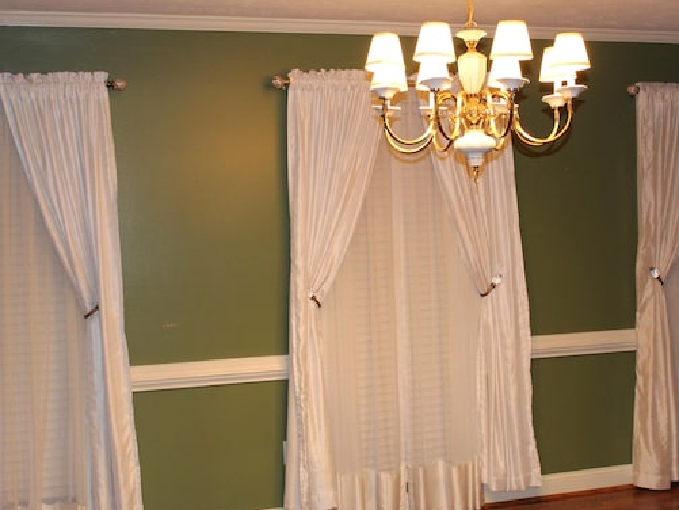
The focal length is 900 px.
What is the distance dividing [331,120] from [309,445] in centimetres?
162

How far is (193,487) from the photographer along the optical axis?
4476mm

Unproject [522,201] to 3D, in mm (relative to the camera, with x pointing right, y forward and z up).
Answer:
(997, 4884, 292)

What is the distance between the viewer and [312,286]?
4.46 m

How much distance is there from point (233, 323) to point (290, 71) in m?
1.29

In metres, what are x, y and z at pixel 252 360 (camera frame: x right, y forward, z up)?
(-0.43, 4.52, -0.53)

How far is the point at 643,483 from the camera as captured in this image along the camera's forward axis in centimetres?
498

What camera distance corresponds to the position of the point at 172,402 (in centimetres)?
444

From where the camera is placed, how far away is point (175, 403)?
14.6 feet

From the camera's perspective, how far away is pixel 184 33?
4429 millimetres

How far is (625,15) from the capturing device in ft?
15.0

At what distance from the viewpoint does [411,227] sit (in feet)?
15.3

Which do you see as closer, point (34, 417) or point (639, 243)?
point (34, 417)

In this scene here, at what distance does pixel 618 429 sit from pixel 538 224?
1268mm

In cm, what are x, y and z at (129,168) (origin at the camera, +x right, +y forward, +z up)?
(-101, 438, 41)

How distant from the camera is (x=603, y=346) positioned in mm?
5015

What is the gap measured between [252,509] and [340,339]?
0.96 meters

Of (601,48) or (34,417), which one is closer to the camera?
(34,417)

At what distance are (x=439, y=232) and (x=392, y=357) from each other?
70 cm

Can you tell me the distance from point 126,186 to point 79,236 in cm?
34
